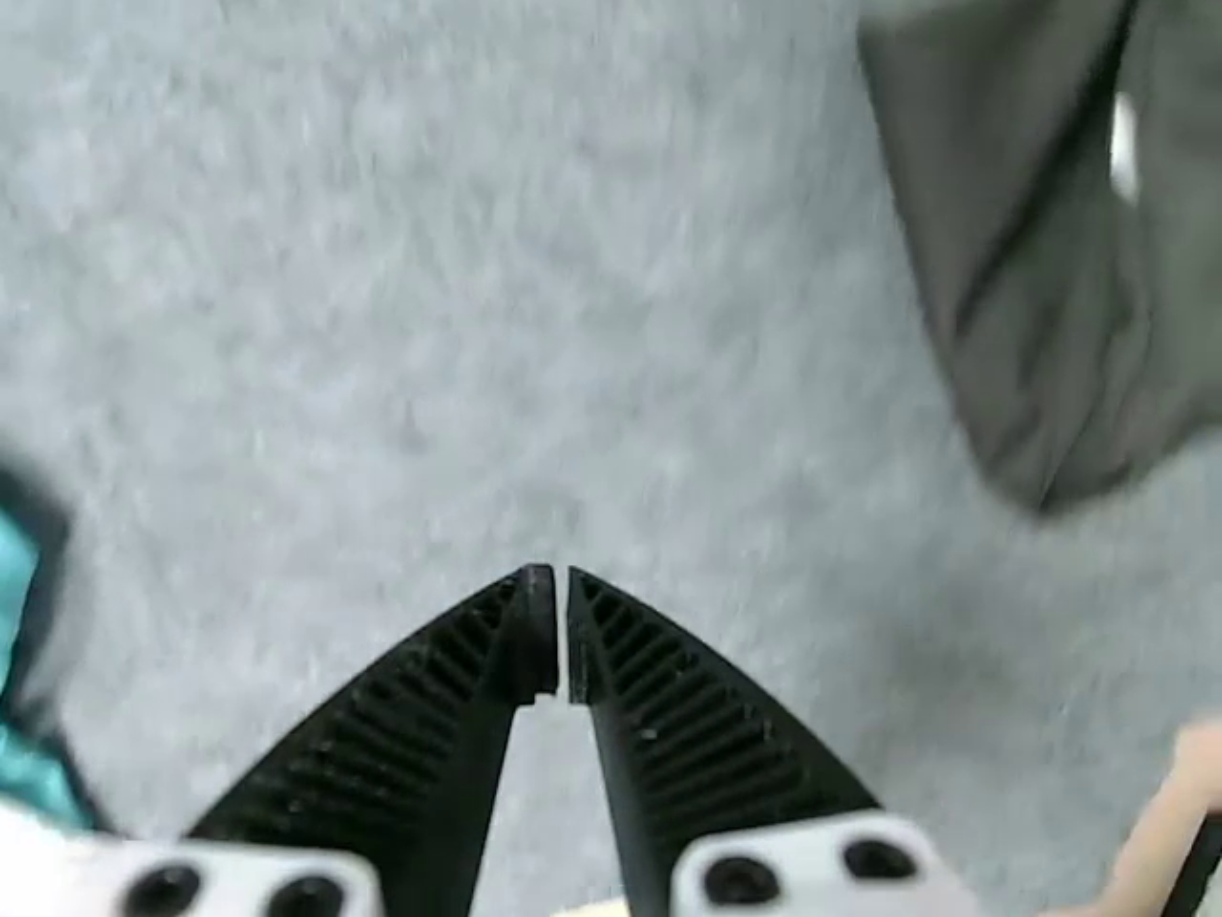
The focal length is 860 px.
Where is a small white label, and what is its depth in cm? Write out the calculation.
Pixel: (1127, 180)
Opposite edges: (1121, 94), (1125, 199)
Apparent span = sqrt((1125 - 1121)^2 + (199 - 94)^2) = 105 px
Real span: about 2.7 cm
Distance from the camera = focal length * real span / apparent span = 860 * 2.7 / 105 = 22.1 cm
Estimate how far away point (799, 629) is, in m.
0.261
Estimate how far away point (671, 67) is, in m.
0.234
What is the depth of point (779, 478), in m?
0.253
